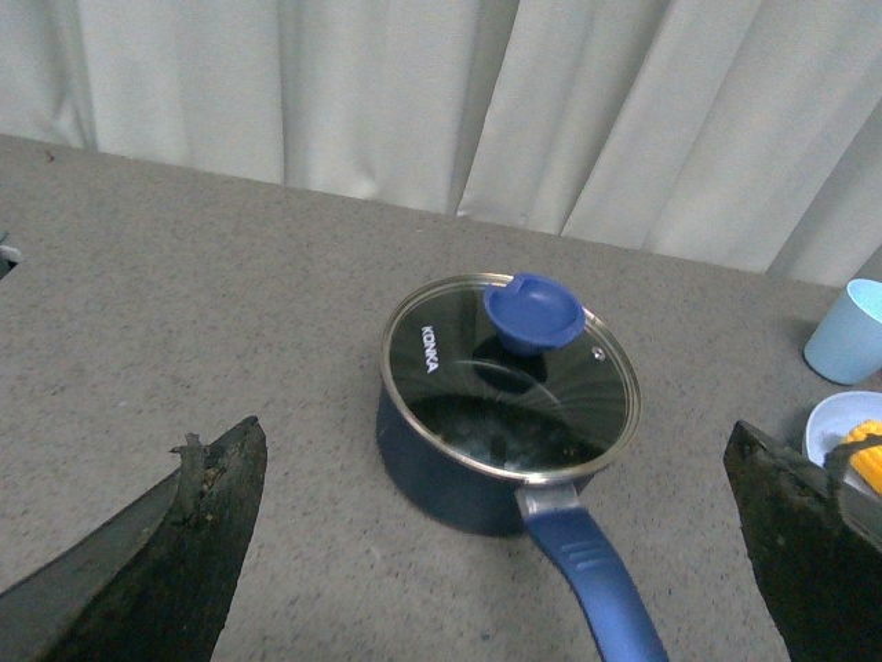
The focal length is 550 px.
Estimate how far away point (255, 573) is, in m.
0.31
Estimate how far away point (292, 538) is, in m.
0.33
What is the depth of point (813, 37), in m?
0.49
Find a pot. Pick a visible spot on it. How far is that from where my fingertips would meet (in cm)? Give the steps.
Where the fingertips would meet: at (496, 439), depth: about 10.2 cm
Pot: at (473, 442), depth: about 29.8 cm
Forward = object depth - fingertip depth = 29.8 - 10.2 = 19.6 cm
Right of the fingertips: about 0.7 cm
Down from the fingertips: about 3.7 cm
Total distance = sqrt(forward^2 + right^2 + down^2) = sqrt(19.6^2 + 0.7^2 + 3.7^2) = 20.0 cm
